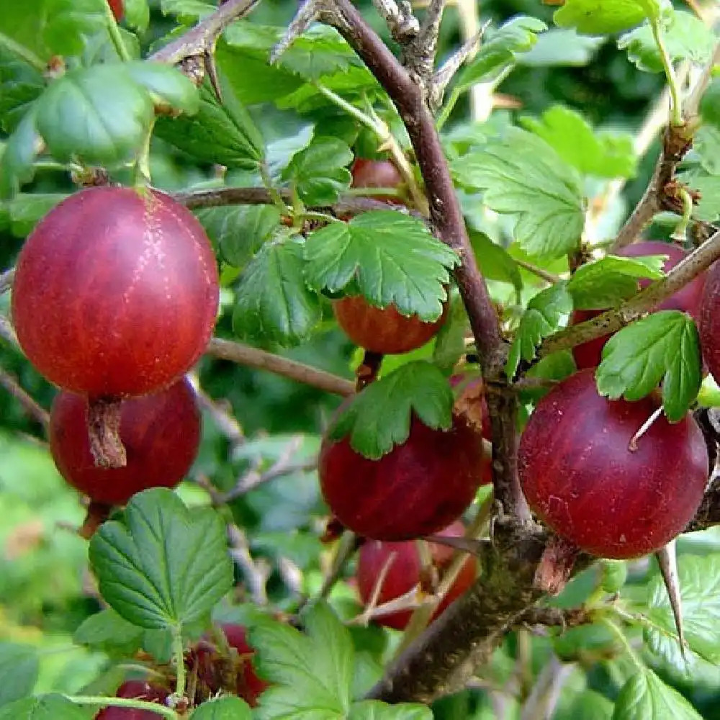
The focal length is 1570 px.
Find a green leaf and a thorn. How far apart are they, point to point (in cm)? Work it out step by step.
Green leaf: at (383, 262), depth ≈ 17.2 cm
Thorn: at (672, 587), depth ≈ 17.6 cm
Difference across the image ≈ 4.9 cm
Depth difference = 17.6 − 17.2 = 0.4 cm
Straight-line distance = √(difference across the image² + depth difference²) = √(4.9² + 0.4²) = 4.9 cm
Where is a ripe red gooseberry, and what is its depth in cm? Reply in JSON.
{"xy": [115, 292], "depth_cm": 14.9}
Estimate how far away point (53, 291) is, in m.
0.150
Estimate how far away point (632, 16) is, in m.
0.190
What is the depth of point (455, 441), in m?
0.204
